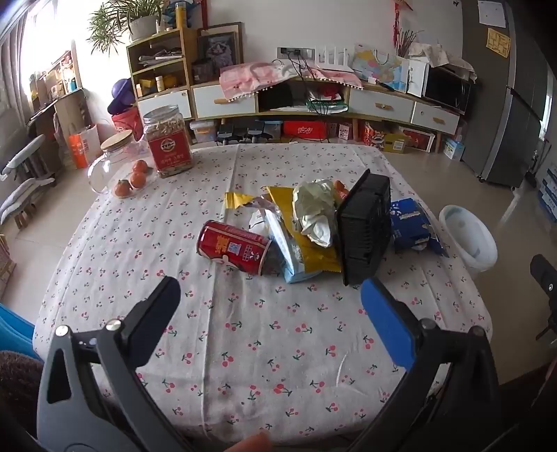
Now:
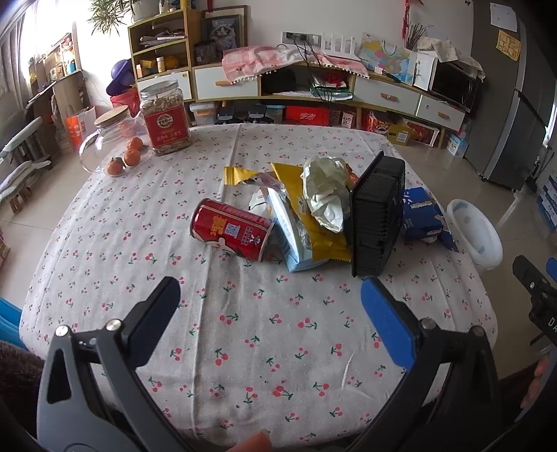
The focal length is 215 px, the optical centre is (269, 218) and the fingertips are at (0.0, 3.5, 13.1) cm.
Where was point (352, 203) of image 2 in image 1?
[337, 221]
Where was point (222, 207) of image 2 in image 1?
[225, 228]
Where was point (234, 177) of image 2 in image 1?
[234, 201]
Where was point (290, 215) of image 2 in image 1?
[285, 233]
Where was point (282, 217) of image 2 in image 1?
[278, 235]
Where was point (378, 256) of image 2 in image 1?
[365, 266]
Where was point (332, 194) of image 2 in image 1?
[319, 214]
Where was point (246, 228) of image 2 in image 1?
[246, 246]
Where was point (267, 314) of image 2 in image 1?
[267, 321]
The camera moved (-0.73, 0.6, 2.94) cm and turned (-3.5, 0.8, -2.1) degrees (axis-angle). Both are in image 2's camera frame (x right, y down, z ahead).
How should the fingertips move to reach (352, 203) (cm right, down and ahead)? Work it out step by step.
In image 1: (337, 221)
Lens distortion: too large to triangulate
Estimated depth: about 17.1 cm
Right of the camera: about 7.0 cm
Down from the camera: about -1.3 cm
From the fingertips = (right, down, depth) - fingertips = (7.0, -1.3, 17.1) - (0.0, 3.5, 13.1) = (7.0, -4.8, 4.0) cm
Is that point where the fingertips would close? no
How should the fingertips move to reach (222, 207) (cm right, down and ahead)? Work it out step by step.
In image 1: (225, 228)
Lens distortion: small
Without the rotation = (225, 228) rotated by (3.5, -0.8, 2.1) degrees = (222, 213)
Parallax in y = 213 - 207 = 6 px, too small to triangulate
Estimated depth: about 23.3 cm
Right of the camera = (x - centre x) * depth / focal length = (222 - 269) * 23.3 / 215 = -5.1 cm
Down from the camera = (y - centre y) * depth / focal length = (207 - 218) * 23.3 / 215 = -1.2 cm
From the fingertips = (right, down, depth) - fingertips = (-5.1, -1.2, 23.3) - (0.0, 3.5, 13.1) = (-5.1, -4.7, 10.2) cm
Is that point where the fingertips would close? no
